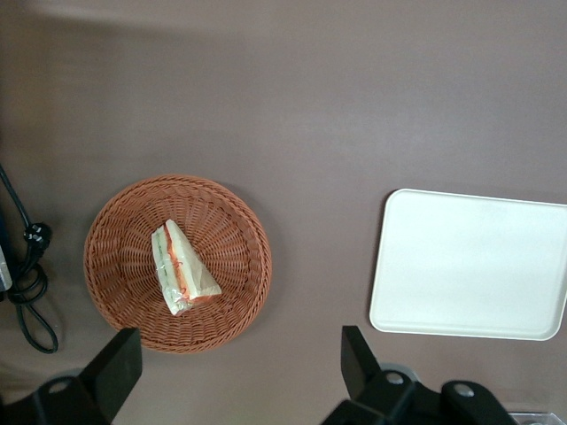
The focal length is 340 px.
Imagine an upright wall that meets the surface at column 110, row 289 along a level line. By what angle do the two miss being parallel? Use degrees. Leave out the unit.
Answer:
29
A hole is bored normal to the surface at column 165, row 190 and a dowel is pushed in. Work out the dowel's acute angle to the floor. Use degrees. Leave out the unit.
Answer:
30
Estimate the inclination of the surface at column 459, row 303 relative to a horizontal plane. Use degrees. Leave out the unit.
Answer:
0
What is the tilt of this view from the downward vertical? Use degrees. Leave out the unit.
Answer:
9
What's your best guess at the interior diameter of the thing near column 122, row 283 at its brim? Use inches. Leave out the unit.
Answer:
11
